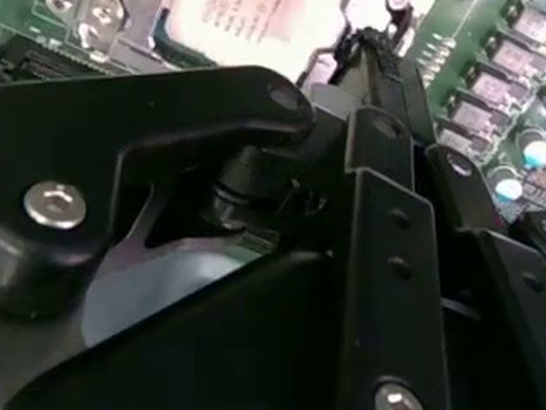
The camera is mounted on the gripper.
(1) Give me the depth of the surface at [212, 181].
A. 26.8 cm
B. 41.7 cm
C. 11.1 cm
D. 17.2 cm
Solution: C
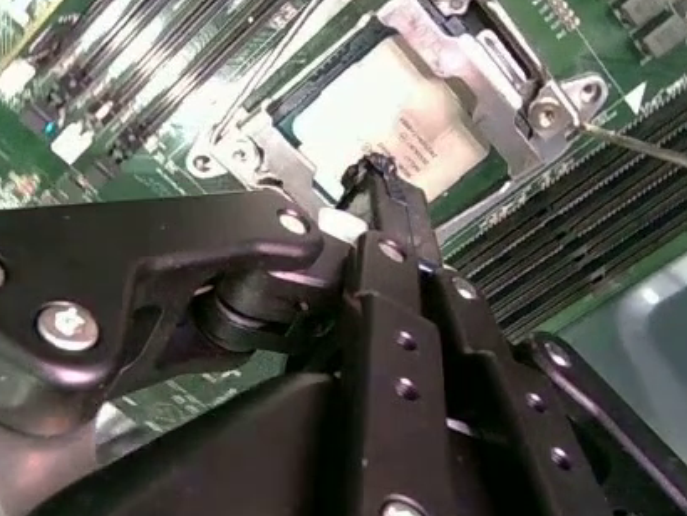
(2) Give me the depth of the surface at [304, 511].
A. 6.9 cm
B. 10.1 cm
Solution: A
